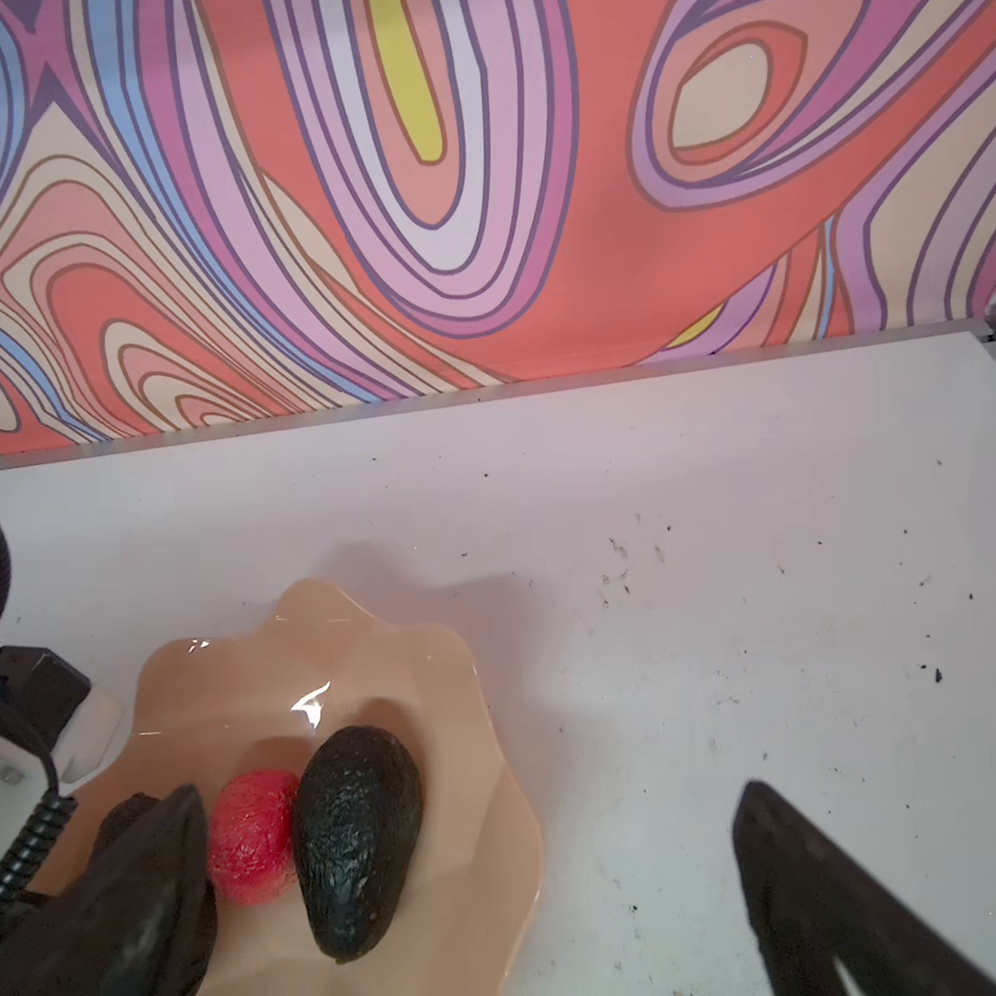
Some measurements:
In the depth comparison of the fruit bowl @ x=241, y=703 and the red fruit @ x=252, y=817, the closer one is the red fruit.
